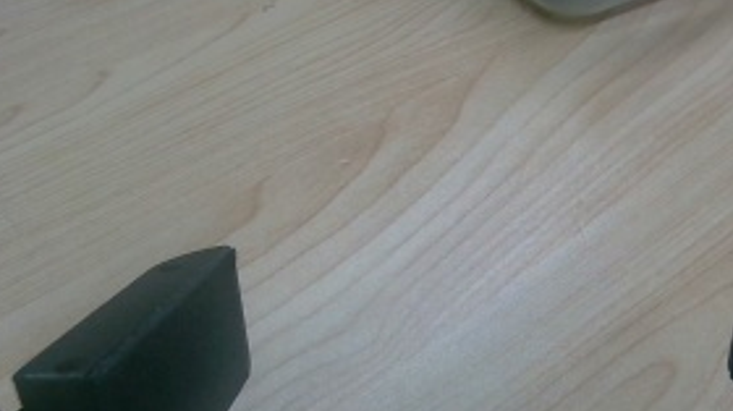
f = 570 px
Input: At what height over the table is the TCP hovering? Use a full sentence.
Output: The fingertips are 5.1 cm off the table.
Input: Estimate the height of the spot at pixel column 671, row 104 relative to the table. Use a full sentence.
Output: Measured up from the table, the spot at pixel column 671, row 104 is at 0.0 cm.
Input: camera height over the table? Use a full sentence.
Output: The camera is 13.7 cm above the table.
